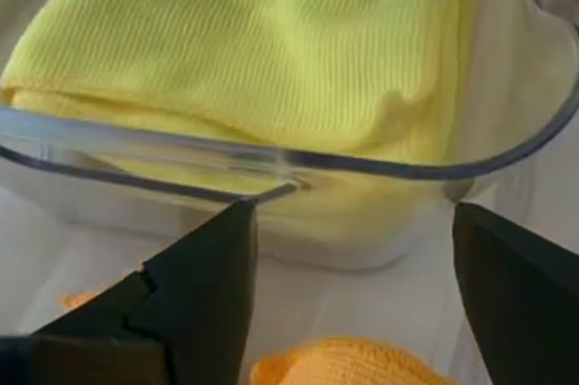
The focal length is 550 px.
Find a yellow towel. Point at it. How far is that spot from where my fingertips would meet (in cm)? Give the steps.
Where the fingertips would meet: at (356, 225), depth ≈ 11.0 cm
Yellow towel: at (250, 39), depth ≈ 17.6 cm
Forward = object depth - fingertip depth = 17.6 - 11.0 = 6.6 cm
Right of the fingertips ≈ -2.7 cm
Down from the fingertips ≈ -4.7 cm
Total distance = √(forward² + right² + down²) = √(6.6² + (-2.7)² + (-4.7)²) = 8.5 cm
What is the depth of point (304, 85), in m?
0.165
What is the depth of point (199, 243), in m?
0.085
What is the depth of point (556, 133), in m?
0.202
